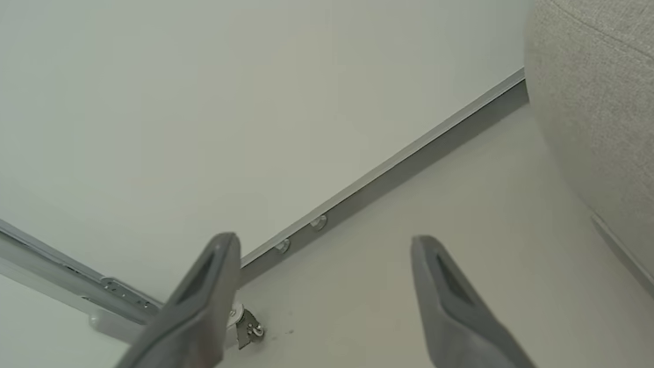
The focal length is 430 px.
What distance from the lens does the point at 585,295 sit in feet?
1.63

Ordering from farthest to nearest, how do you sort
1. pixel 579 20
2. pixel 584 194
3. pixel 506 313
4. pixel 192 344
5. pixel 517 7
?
pixel 517 7 → pixel 506 313 → pixel 584 194 → pixel 579 20 → pixel 192 344

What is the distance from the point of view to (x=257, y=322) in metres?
0.80

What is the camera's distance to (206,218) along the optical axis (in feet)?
2.62

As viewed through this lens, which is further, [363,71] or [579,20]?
[363,71]

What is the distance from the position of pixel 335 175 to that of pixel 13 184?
1.813 feet

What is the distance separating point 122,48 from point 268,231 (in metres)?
0.41

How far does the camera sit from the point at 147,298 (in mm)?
906

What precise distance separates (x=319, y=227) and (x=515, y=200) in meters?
0.40

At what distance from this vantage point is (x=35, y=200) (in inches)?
28.71

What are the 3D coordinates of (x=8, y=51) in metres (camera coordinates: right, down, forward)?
(-0.437, -0.183, 0.575)

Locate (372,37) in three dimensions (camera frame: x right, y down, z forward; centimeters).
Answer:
(6.5, -20.8, 63.1)

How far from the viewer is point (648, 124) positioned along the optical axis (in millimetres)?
246

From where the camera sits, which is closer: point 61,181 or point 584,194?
point 584,194

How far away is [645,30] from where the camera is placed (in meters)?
0.25

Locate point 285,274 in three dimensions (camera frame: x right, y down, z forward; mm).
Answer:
(-85, 189, 883)

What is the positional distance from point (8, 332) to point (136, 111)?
1.295 ft

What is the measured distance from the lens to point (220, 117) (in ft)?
2.22

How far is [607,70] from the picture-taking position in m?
0.28

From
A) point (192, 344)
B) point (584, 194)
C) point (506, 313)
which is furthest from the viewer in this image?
point (506, 313)

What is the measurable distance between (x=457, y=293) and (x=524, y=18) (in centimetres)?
66.0

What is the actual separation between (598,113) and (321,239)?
0.64 meters

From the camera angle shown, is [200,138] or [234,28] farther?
[200,138]
